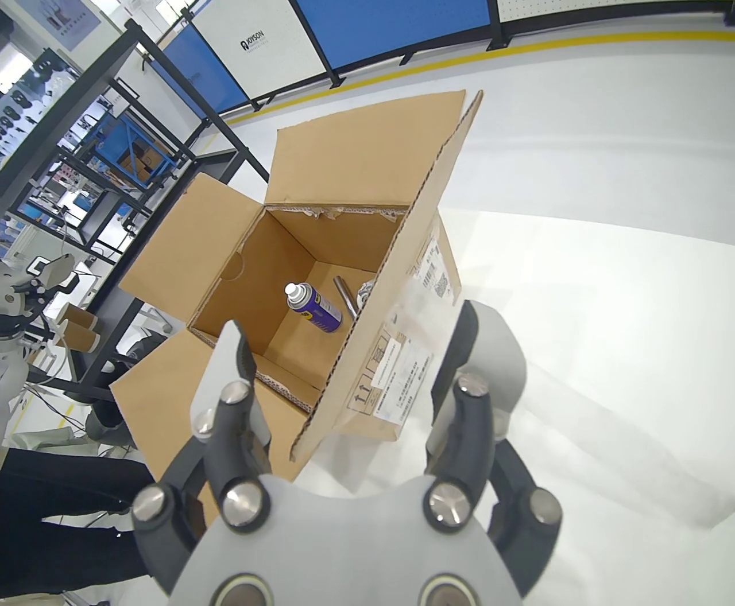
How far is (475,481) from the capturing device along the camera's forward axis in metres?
0.06

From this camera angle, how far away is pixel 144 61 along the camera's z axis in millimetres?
2672

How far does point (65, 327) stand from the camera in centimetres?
62.8

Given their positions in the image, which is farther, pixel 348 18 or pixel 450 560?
pixel 348 18

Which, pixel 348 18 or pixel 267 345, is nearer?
pixel 267 345

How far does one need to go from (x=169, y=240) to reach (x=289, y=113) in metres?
2.78

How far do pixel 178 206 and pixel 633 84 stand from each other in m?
1.89

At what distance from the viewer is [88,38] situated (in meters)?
2.04

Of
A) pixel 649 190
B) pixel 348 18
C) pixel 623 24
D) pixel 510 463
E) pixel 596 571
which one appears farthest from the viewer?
pixel 348 18

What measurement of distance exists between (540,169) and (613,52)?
91.1cm

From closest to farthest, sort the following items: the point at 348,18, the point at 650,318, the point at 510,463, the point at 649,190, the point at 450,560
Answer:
the point at 450,560, the point at 510,463, the point at 650,318, the point at 649,190, the point at 348,18

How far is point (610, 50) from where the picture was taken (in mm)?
1281

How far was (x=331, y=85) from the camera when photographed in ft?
7.99

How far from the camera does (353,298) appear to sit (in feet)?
1.53

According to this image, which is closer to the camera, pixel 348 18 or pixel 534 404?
pixel 534 404

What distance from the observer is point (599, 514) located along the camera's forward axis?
23.6cm

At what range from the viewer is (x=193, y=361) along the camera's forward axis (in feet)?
1.10

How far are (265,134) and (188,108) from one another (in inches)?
57.89

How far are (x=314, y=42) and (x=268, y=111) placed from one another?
38.45 inches

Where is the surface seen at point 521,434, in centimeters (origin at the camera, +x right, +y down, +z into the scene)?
(16.9, 14.3, 29.3)

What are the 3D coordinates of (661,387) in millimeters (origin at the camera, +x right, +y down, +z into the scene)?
(290, 84, 252)

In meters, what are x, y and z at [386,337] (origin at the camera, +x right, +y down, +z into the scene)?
(0.021, 0.035, 0.250)
